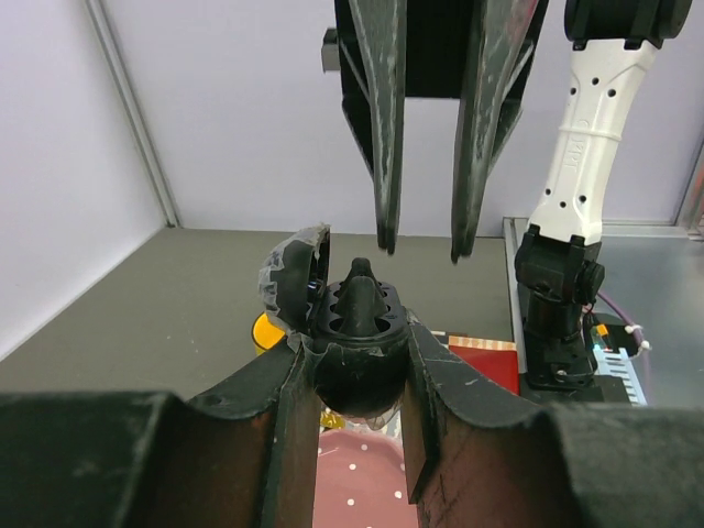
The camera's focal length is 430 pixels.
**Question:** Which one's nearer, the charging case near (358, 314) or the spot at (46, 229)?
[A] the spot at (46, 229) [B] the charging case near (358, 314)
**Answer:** [B]

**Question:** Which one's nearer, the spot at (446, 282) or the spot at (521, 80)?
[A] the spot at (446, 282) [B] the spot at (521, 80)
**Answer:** [B]

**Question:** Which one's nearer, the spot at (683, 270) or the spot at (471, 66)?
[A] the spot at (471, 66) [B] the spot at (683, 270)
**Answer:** [A]

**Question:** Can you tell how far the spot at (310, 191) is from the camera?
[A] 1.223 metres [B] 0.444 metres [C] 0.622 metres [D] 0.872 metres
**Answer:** [D]

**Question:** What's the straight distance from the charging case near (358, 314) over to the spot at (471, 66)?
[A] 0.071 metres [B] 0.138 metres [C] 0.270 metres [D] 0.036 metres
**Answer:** [A]

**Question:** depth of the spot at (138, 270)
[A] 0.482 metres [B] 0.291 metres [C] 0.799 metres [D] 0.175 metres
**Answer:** [C]

